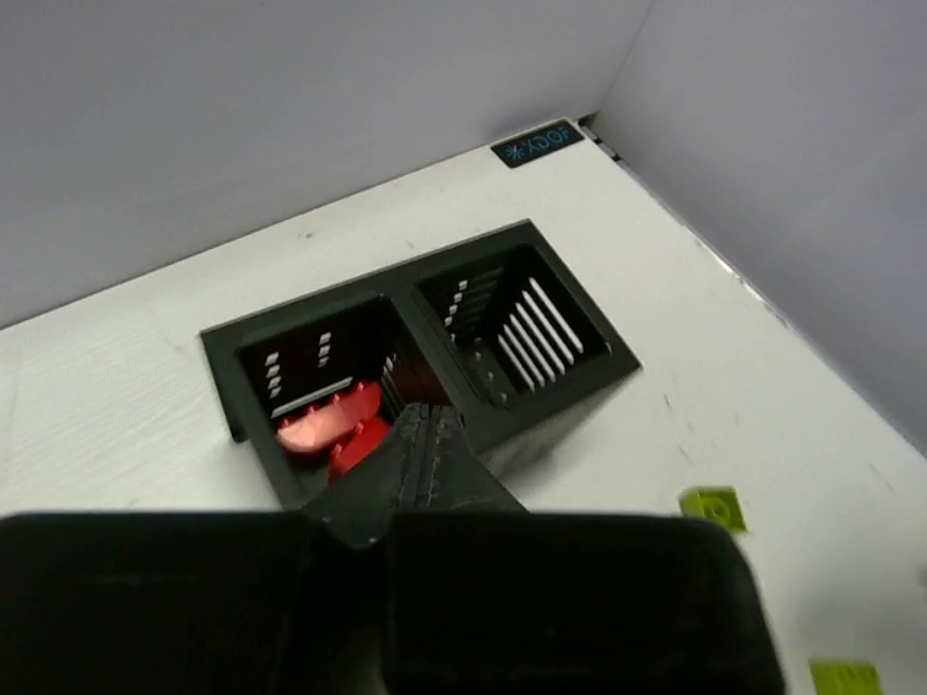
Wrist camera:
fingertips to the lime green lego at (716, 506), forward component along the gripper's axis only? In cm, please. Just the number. 8.4
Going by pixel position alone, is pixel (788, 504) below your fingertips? yes
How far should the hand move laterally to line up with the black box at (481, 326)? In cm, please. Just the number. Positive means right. +2.4
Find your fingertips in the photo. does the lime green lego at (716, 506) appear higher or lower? lower
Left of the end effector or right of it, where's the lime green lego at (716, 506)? right
